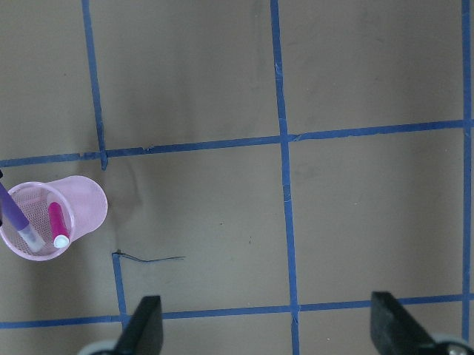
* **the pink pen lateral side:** left
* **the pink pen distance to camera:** 385 mm
